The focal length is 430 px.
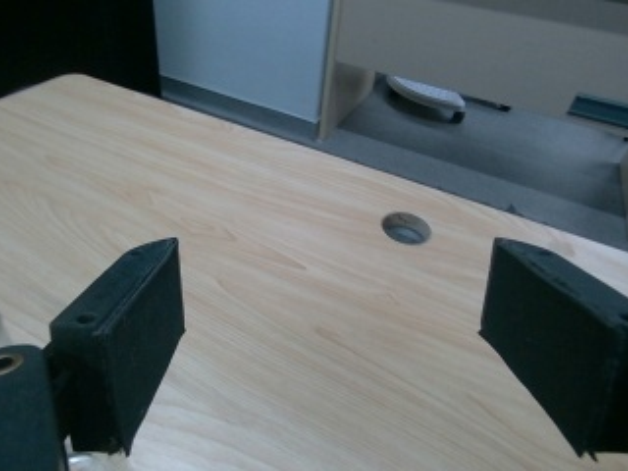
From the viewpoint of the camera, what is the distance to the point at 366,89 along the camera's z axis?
6.603ft

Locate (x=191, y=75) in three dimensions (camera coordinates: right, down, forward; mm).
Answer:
(-533, -694, 1823)

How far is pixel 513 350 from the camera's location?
8.9cm

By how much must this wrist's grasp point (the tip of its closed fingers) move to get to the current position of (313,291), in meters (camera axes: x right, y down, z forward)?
(-0.005, 0.040, 0.244)

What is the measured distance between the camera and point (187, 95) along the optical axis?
1.864 metres

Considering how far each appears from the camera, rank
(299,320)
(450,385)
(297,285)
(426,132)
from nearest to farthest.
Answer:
(450,385) → (299,320) → (297,285) → (426,132)

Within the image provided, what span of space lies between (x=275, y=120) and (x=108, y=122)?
1279mm

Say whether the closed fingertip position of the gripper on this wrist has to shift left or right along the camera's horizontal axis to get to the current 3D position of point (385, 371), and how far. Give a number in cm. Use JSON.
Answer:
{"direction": "right", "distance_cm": 4.7}

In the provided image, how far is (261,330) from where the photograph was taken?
0.322 meters

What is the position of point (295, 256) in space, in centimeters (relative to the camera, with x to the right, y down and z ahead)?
(-1.7, 1.9, 38.5)

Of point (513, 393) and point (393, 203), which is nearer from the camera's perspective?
point (513, 393)

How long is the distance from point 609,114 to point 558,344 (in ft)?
4.860

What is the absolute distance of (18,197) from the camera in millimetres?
406

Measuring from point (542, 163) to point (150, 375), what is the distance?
6.423 ft

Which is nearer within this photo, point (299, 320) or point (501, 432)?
point (501, 432)

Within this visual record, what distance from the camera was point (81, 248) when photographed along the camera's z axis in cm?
36.5

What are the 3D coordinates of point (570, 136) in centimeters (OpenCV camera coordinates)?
(115.2, -44.7, 195.8)

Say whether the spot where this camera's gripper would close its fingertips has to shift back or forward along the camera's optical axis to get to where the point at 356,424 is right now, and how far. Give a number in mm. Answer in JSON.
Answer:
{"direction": "forward", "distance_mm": 164}

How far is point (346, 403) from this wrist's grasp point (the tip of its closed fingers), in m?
0.204

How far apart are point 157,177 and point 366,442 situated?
333 mm

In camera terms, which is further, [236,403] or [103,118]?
[103,118]

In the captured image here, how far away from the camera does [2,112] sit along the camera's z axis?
0.521m

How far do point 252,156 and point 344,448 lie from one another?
1.116 ft

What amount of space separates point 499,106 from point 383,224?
1984mm

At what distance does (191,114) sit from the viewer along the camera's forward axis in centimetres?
56.2

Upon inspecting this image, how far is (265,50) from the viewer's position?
159.6 centimetres

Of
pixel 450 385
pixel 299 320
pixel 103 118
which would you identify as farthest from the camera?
pixel 103 118
